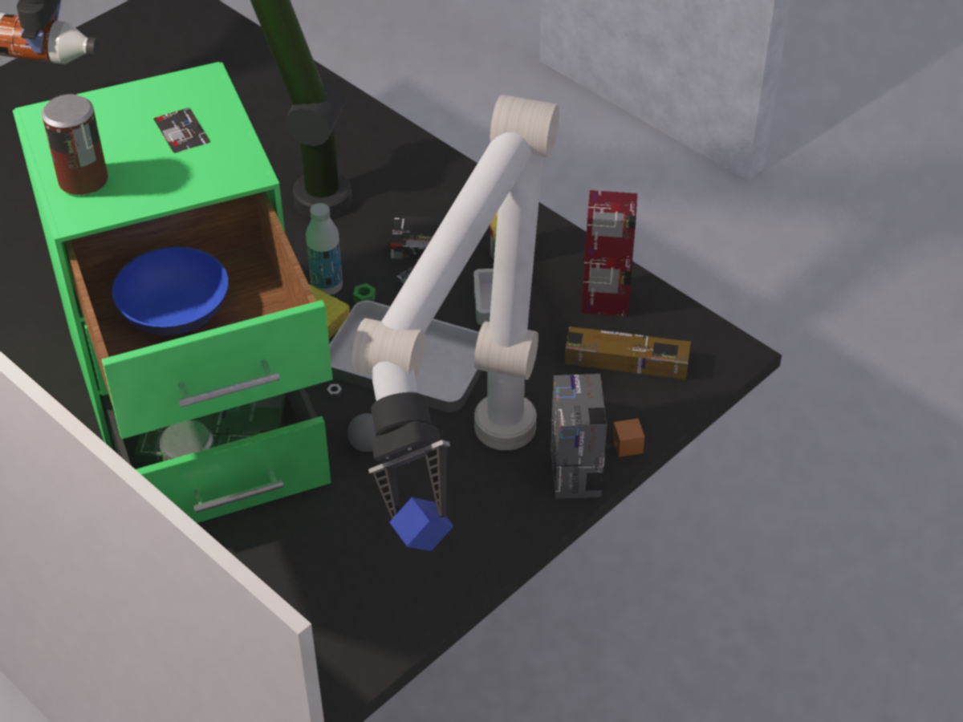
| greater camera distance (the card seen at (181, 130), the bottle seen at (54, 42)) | bottle |
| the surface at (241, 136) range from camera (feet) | 7.5 |
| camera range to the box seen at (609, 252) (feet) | 8.4 |
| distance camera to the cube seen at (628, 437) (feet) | 8.0 |
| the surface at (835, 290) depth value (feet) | 13.2 |
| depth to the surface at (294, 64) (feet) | 8.6 |
